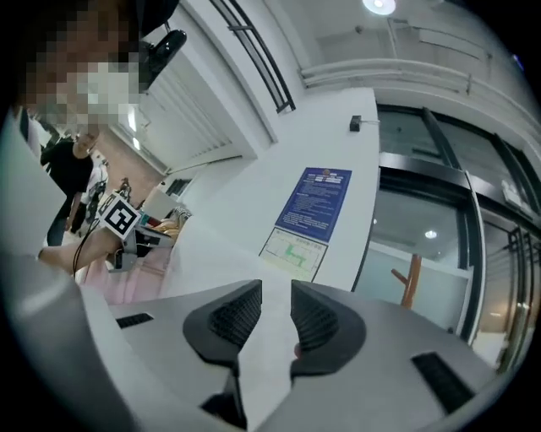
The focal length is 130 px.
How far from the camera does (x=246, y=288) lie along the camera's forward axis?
89 millimetres

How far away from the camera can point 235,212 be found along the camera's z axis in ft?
2.990

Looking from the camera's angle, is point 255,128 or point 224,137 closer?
point 255,128

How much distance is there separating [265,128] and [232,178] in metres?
0.638

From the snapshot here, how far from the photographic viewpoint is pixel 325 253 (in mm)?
499

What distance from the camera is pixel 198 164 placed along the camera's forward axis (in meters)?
2.231

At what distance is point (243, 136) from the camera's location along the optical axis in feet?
3.402

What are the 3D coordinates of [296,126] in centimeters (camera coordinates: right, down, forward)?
(25.3, -106.5, 127.9)

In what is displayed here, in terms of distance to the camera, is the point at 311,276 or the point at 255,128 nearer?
the point at 311,276

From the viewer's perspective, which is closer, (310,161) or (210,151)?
(310,161)

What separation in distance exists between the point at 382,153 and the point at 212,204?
1644mm

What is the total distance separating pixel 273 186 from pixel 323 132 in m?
0.714

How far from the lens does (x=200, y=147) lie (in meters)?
2.029

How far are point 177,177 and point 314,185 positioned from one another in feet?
17.279

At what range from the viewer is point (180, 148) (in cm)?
241.9

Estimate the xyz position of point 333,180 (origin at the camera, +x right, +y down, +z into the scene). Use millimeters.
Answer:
(327, -206, 657)

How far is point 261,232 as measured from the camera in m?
0.701

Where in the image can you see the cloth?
(194, 270)
